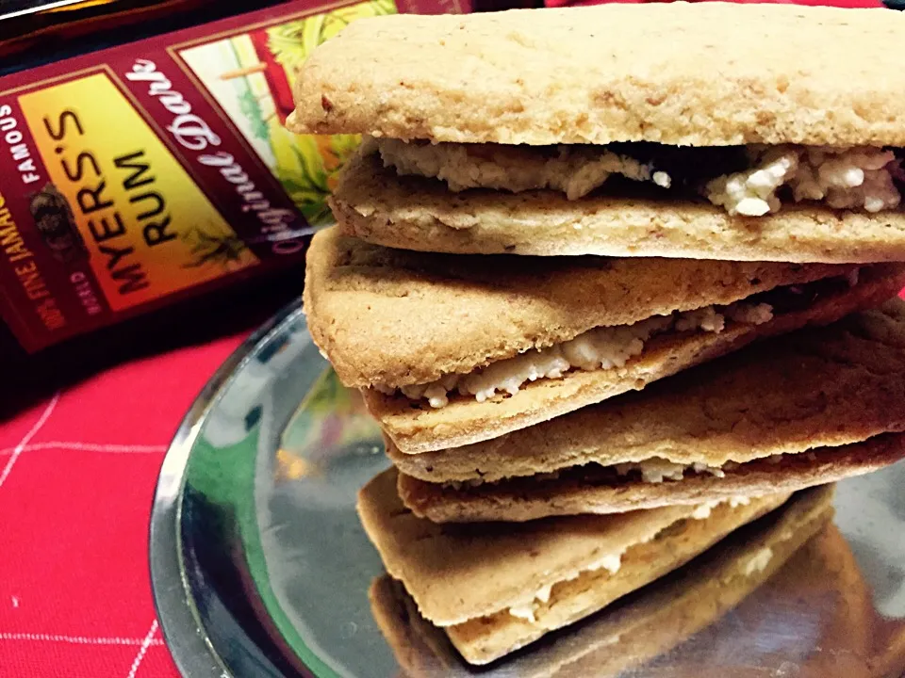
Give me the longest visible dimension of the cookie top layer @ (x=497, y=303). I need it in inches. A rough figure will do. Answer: 3 in
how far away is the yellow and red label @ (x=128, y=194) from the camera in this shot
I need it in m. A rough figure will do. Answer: 0.23 m
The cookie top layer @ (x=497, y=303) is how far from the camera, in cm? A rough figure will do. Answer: 16 cm
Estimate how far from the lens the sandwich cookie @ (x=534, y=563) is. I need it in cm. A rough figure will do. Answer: 18 cm
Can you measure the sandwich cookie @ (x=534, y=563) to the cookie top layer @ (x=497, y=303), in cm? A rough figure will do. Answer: 5 cm
